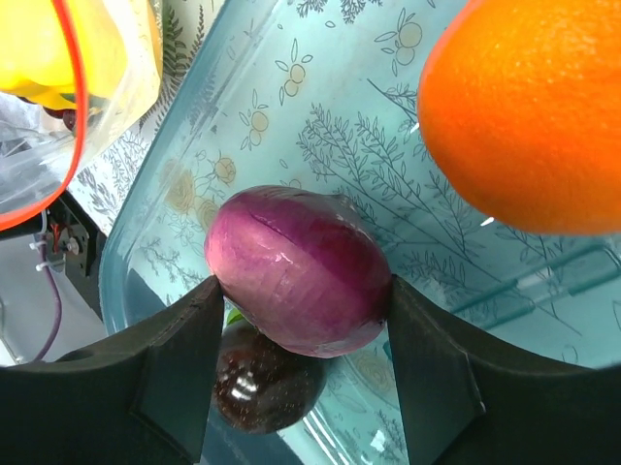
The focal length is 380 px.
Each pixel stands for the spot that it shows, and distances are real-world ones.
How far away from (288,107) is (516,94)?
142 millimetres

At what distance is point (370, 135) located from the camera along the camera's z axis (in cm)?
18.0

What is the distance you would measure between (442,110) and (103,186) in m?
0.34

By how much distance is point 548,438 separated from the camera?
5.3 cm

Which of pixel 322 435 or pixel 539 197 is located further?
pixel 322 435

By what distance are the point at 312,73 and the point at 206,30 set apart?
8.3 cm

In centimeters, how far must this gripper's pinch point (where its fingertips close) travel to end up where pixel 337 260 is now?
3.2

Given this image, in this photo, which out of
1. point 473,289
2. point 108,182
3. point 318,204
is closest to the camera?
point 318,204

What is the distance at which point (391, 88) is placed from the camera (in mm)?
168

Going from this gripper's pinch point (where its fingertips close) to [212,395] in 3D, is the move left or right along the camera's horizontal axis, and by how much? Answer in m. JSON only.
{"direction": "left", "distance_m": 0.049}

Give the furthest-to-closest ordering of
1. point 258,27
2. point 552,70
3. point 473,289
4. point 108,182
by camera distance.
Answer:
point 108,182
point 258,27
point 473,289
point 552,70

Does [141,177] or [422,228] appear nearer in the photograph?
[422,228]

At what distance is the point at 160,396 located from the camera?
0.266 feet

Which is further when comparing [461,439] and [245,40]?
[245,40]

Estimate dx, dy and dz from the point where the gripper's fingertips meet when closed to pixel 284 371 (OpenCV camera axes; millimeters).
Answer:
(-12, 48, 40)

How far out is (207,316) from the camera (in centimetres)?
11.6

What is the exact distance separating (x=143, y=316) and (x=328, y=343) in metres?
0.29

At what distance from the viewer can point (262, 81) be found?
210mm

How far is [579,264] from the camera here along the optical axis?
142 millimetres

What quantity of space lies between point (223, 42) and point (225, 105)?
3.5 cm

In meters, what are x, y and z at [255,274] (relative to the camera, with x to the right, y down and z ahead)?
(-0.018, 0.012, 0.122)

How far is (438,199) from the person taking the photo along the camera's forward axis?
0.551ft

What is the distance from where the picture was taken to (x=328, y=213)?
13.0 cm

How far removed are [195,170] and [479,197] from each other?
208 millimetres

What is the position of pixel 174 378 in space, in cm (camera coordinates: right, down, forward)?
(-3.2, 3.3, 8.9)

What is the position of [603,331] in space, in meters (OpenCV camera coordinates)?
(0.111, 0.036, 0.143)

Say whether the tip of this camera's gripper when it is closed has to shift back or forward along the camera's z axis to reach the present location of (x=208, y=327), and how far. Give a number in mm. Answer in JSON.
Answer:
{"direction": "back", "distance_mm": 32}
